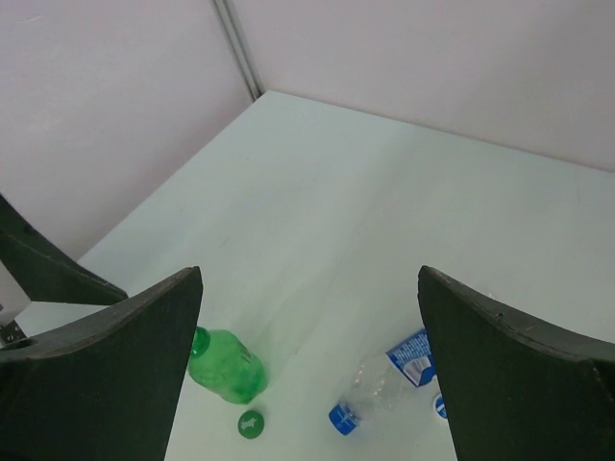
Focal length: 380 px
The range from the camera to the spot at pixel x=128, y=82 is 0.711 m.
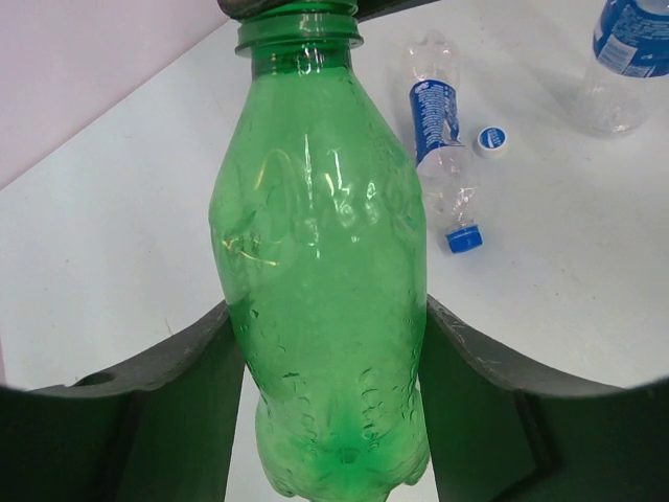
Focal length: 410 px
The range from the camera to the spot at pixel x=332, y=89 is 0.099 m.
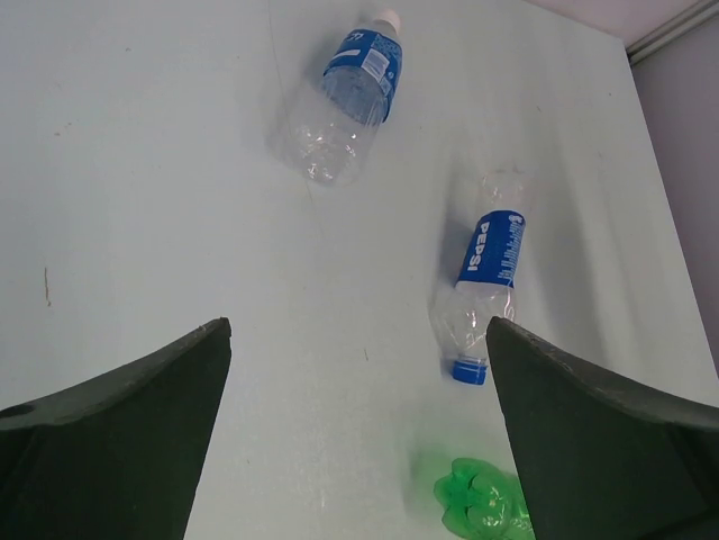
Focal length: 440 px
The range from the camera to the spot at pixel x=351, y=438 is 0.366 m.
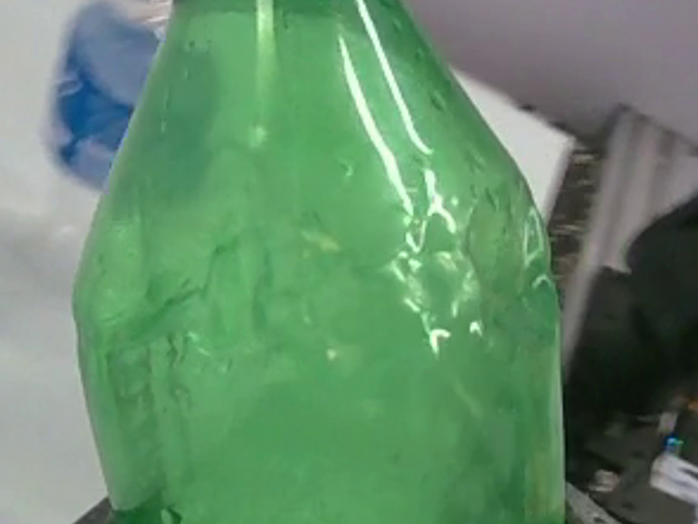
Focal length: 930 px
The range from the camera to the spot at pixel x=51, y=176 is 0.570 m.
